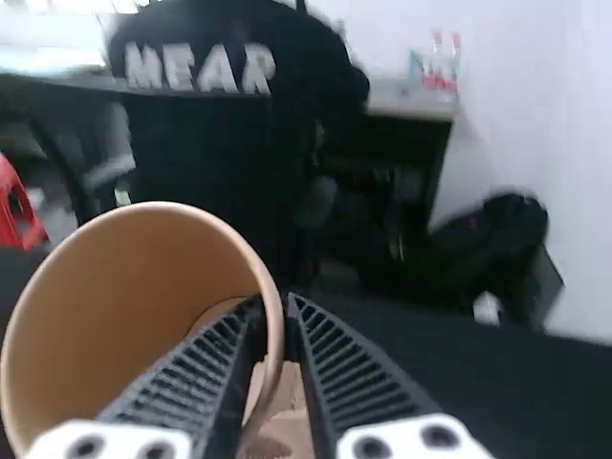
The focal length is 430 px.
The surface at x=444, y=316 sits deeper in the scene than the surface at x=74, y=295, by 14 inches.
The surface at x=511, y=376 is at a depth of 17 inches.
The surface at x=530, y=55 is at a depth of 47 inches.
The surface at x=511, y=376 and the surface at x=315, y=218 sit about 19 inches from each other.
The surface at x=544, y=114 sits 45 inches from the camera.
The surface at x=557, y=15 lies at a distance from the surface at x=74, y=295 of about 52 inches.
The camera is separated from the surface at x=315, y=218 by 33 inches.
